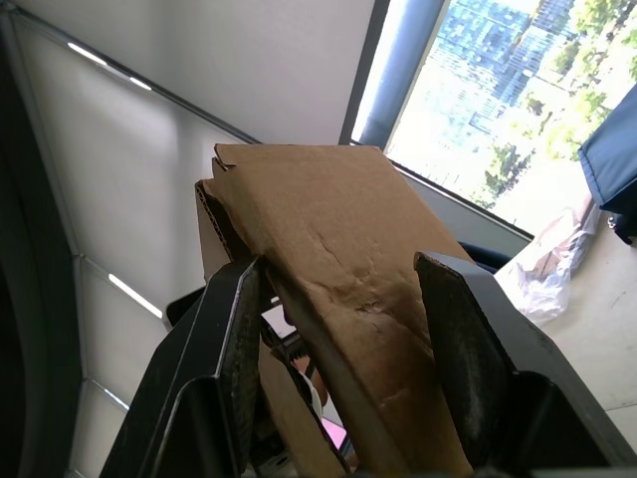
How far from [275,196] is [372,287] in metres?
0.035

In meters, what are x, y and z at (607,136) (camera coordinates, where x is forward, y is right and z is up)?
(0.421, 0.318, 0.112)

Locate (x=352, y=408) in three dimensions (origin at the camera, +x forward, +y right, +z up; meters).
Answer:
(0.097, 0.009, -0.042)

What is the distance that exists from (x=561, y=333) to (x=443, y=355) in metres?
0.451

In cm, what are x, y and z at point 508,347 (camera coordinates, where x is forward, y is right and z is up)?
(6.3, 3.1, -1.7)

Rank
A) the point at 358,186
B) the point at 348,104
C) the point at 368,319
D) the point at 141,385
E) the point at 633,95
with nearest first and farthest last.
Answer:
the point at 141,385, the point at 368,319, the point at 358,186, the point at 633,95, the point at 348,104

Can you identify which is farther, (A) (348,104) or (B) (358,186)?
(A) (348,104)

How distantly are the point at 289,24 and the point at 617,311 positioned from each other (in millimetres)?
746

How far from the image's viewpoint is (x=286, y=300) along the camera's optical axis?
10.9cm

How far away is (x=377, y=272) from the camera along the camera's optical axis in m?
0.102

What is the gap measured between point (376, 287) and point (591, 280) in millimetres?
452

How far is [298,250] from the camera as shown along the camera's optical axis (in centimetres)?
10.6

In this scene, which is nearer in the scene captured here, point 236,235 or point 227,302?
point 227,302

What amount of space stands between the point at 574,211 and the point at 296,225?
20.53 inches

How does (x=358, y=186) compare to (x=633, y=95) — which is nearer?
(x=358, y=186)

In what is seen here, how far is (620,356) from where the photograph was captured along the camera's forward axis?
0.332 metres

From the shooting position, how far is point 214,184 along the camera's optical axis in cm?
11.3

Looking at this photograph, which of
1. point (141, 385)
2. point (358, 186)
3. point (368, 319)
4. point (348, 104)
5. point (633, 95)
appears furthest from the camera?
point (348, 104)

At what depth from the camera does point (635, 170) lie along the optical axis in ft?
1.153

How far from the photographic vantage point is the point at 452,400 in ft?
0.247

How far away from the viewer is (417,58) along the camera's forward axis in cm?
91.2

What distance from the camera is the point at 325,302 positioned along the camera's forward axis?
0.298 ft
